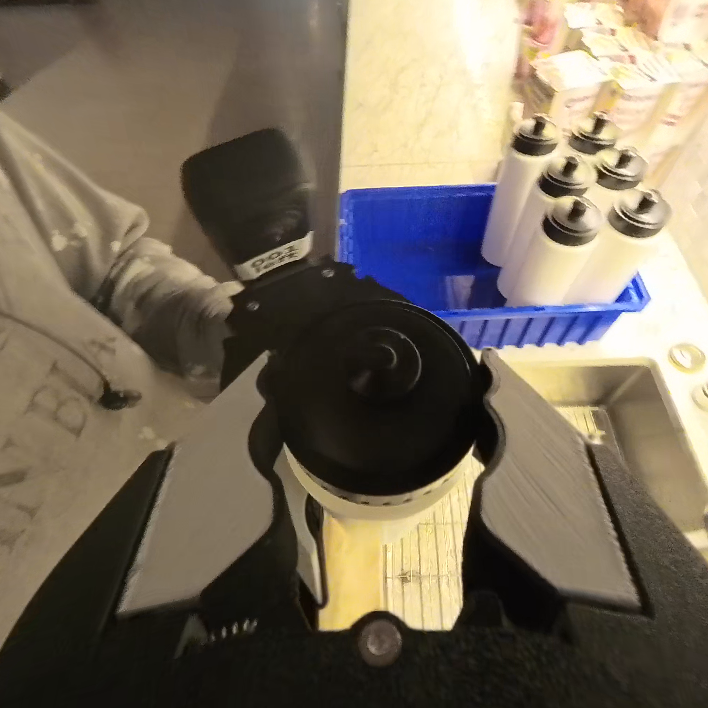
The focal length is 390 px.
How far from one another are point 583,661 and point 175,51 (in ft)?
14.344

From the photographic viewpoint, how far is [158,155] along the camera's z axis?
8.692 feet

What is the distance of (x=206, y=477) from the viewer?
0.082m

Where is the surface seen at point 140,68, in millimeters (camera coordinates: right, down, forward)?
(-1560, -2101, 3319)

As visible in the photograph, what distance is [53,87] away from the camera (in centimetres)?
325.2

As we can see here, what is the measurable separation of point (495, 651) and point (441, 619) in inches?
24.49

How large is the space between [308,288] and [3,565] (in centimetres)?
18.5

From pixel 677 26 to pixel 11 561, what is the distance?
3.266ft

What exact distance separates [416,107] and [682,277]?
715 millimetres

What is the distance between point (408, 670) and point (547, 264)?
508 millimetres

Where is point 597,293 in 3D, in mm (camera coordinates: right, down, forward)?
(333, -78, 511)

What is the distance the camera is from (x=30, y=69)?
3444 millimetres

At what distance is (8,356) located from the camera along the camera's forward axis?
208mm

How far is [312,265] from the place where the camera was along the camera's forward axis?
222mm

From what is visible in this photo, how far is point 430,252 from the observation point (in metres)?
0.727

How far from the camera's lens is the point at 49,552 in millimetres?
192

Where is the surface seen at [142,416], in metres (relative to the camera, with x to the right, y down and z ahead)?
(-0.136, 0.044, 0.266)

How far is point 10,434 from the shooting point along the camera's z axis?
0.195m
